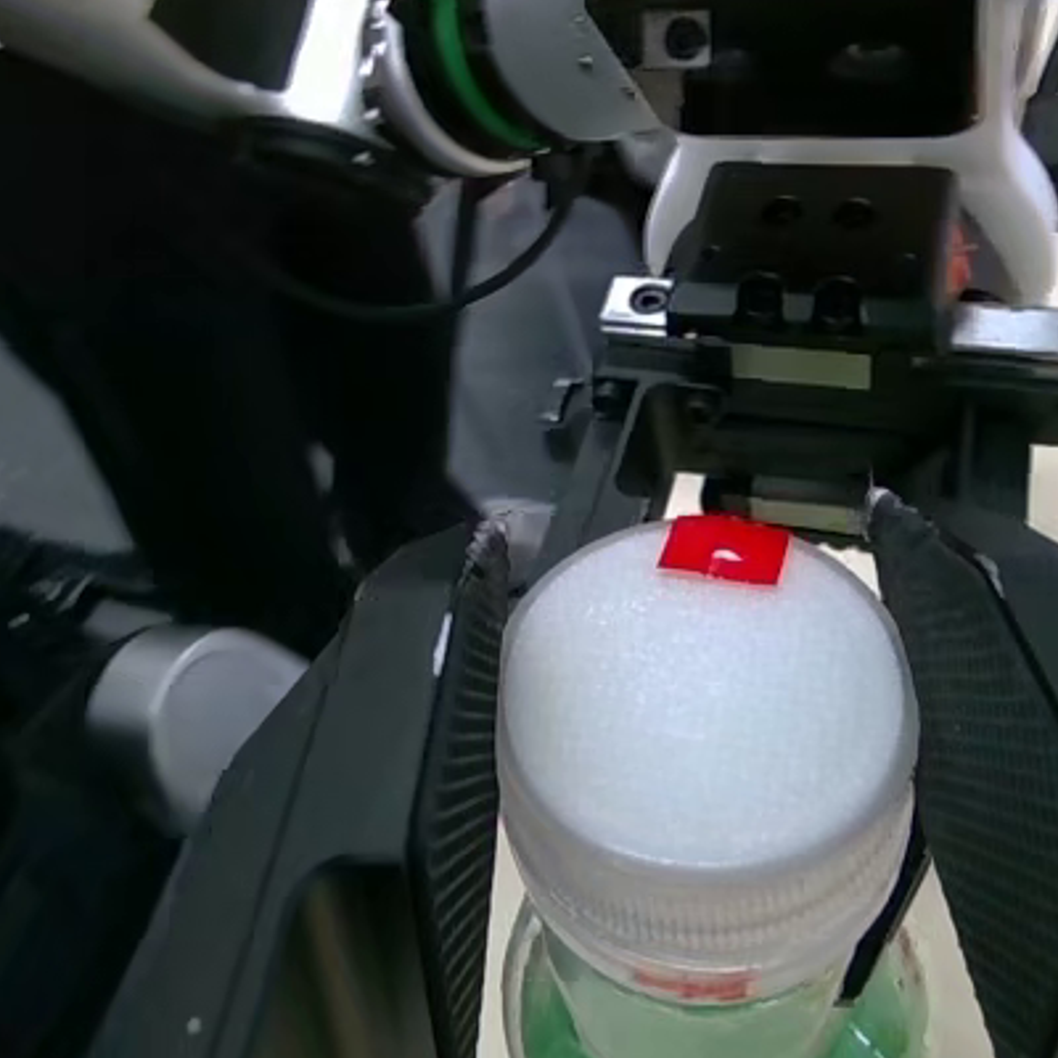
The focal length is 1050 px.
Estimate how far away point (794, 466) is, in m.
0.154
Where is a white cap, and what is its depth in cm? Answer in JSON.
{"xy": [707, 731], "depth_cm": 8.3}
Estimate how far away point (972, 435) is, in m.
0.135
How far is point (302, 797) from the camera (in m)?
0.061
